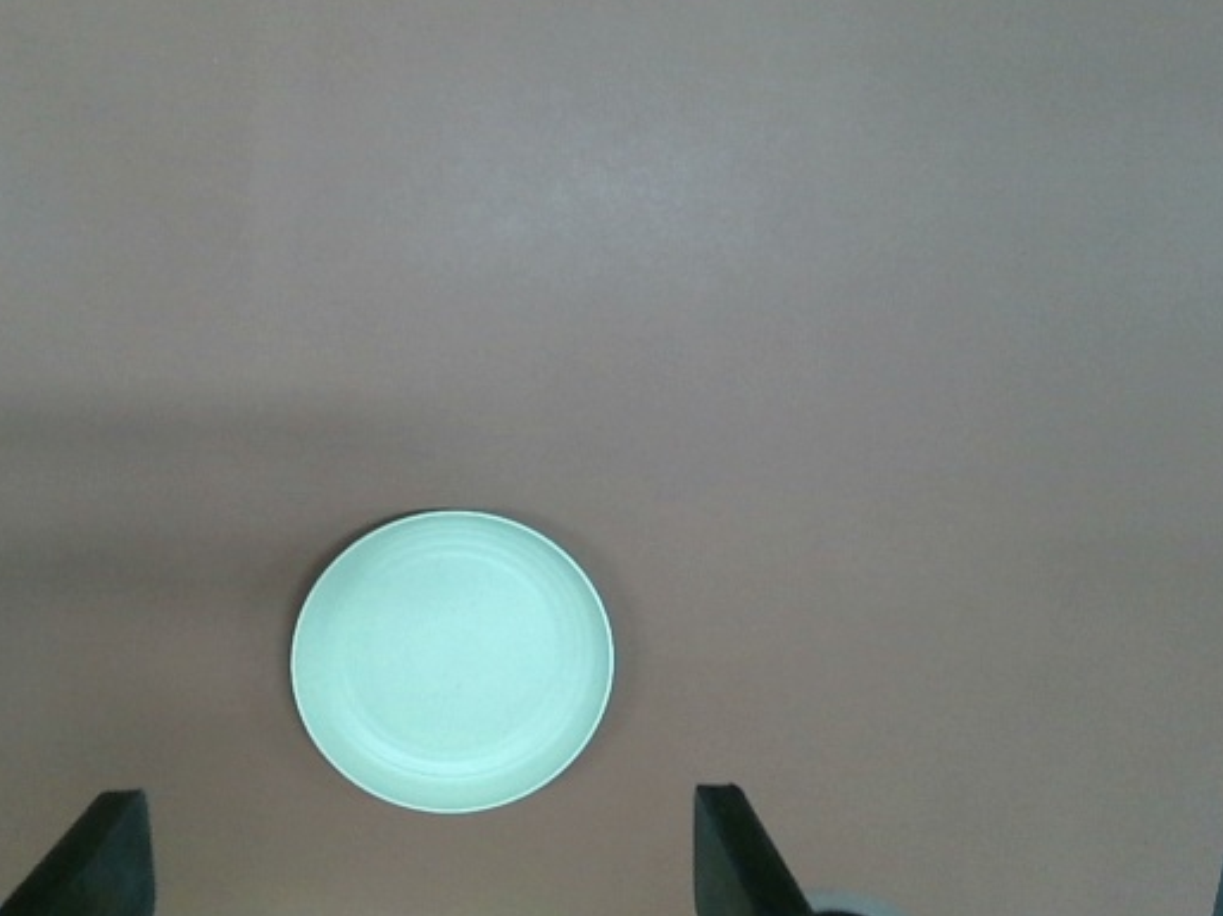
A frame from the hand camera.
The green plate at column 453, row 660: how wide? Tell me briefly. 23 centimeters
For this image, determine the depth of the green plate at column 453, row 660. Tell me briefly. Somewhere near 66 centimeters.
